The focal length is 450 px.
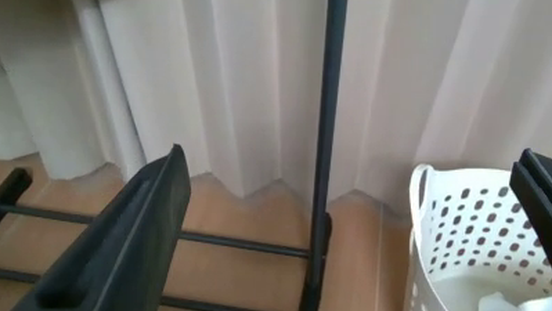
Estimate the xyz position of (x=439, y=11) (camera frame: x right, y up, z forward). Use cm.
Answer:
(27.2, 23.9, 73.7)

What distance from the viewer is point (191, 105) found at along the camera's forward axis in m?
1.000

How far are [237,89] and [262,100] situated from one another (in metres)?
0.072

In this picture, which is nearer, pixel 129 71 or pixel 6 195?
pixel 129 71

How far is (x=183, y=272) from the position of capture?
37.95 inches

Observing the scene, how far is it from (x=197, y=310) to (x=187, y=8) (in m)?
0.568

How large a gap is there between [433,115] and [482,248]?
27.9 cm

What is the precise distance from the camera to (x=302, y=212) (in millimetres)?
1088

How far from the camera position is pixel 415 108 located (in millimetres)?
868

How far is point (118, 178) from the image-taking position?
116.8 centimetres

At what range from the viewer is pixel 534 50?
0.745 meters

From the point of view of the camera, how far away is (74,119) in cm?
105.4

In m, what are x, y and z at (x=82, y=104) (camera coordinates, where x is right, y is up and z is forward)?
(-0.420, 0.111, 1.039)

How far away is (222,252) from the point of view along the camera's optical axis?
1.004 m

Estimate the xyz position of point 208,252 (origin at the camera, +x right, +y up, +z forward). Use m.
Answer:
(-0.147, -0.215, 1.004)

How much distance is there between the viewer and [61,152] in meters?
1.095

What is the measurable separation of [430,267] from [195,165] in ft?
1.951

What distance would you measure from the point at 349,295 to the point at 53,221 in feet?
2.282

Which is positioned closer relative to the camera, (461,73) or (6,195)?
(461,73)

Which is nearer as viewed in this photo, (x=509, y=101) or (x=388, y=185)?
(x=509, y=101)

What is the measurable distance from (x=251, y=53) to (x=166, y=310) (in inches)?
20.80
